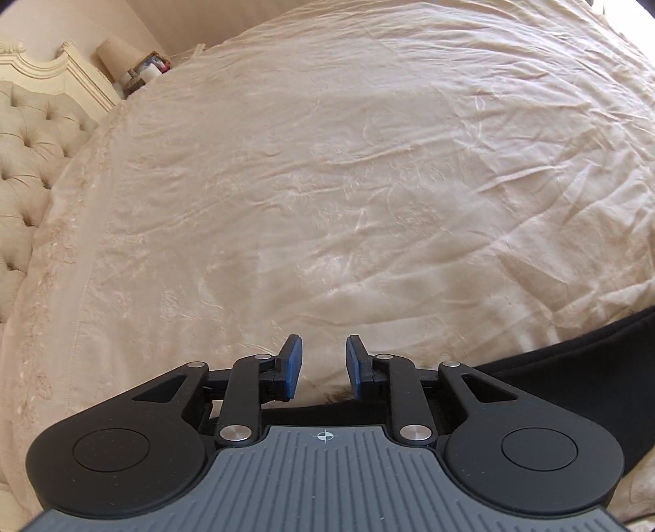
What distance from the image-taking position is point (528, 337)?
9.05 inches

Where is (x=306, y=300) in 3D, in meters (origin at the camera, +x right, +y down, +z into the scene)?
(-0.021, 0.031, 0.349)

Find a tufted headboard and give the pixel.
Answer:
(29, 163)

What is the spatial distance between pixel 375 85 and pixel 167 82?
81.6cm

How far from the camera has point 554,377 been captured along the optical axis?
0.191 metres

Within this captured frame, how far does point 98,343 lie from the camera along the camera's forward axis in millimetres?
429

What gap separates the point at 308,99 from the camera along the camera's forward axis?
539 millimetres

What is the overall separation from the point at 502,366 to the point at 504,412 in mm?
184

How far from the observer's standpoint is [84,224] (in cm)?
54.5

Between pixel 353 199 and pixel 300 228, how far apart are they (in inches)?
3.16

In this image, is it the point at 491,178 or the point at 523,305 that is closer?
the point at 523,305

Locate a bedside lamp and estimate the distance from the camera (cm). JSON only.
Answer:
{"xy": [116, 53], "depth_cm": 101.9}

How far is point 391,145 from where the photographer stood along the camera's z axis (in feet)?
1.358

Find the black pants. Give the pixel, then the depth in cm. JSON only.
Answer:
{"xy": [564, 360], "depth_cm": 19.1}

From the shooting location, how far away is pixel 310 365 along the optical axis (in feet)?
0.964

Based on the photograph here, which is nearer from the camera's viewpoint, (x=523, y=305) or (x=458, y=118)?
(x=523, y=305)

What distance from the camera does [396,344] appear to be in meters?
0.290

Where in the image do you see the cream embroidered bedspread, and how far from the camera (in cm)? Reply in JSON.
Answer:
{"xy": [327, 184], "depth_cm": 42.1}

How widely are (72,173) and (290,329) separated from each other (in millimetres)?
918

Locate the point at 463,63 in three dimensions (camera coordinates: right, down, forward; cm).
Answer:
(27.6, -42.0, 45.7)

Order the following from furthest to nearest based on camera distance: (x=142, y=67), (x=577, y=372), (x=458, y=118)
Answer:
1. (x=142, y=67)
2. (x=458, y=118)
3. (x=577, y=372)
